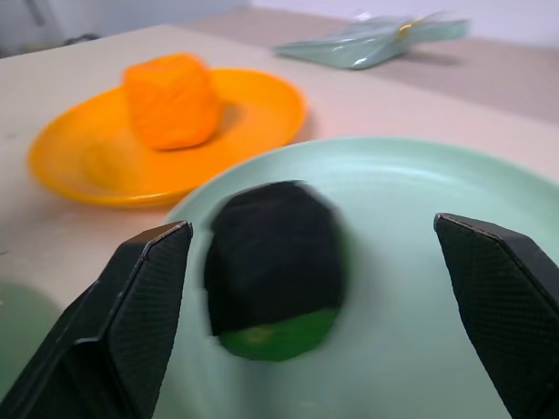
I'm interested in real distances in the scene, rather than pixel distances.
The straight-line distance between the point at x=128, y=317 and the point at x=242, y=399 is 2.7 in.
The camera is separated from the point at x=411, y=30 by 14.5 in.
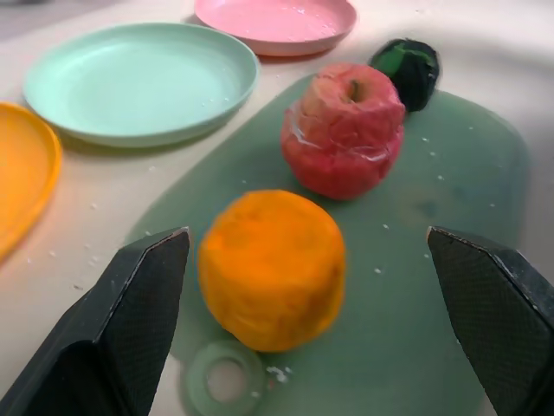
The straight-line distance between the point at x=483, y=92 and the point at x=529, y=193 is 5.4 in.
The camera is separated from the point at x=138, y=202 by 8.6 in.
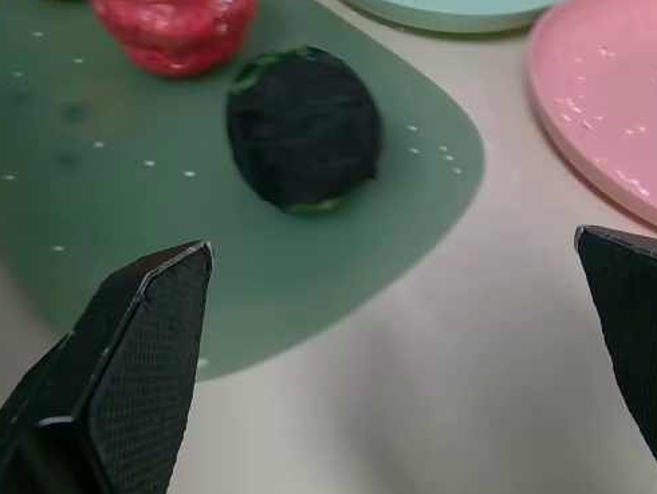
The straight-line distance between the point at x=187, y=14 and the point at x=632, y=69 is 9.5 in.
The camera is separated from the point at x=141, y=20 by 9.2 in.
